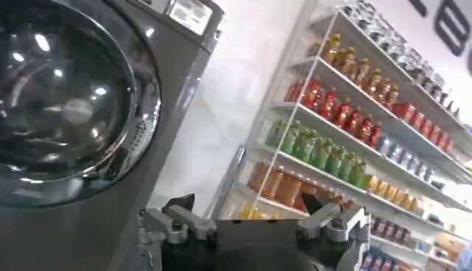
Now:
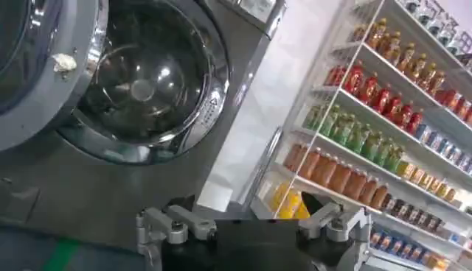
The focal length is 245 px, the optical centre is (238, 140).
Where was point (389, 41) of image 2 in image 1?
[345, 56]
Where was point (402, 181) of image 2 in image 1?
[367, 195]
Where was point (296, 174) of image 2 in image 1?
[259, 194]
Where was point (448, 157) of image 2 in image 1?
[408, 168]
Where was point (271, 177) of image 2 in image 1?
[234, 199]
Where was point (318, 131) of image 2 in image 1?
[279, 148]
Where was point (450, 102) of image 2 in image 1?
[405, 115]
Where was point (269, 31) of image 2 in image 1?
[207, 44]
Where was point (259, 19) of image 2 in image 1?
[194, 31]
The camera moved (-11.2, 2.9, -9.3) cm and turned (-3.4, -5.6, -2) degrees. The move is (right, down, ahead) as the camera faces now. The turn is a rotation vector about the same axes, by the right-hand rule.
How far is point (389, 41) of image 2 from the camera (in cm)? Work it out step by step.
Same point in image 1: (345, 56)
Lens distortion: small
Corrected for the turn = (345, 56) rotated by (3.4, 5.6, 2) degrees = (381, 39)
Disparity in x = 381 - 389 = -8 px, too small to triangulate
Depth ≈ 147.9 cm
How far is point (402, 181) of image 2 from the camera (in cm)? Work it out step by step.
Same point in image 1: (367, 195)
Lens distortion: small
Corrected for the turn = (367, 195) rotated by (3.4, 5.6, 2) degrees = (396, 188)
Disparity in y = 188 - 181 = 7 px, too small to triangulate
Depth ≈ 186.1 cm
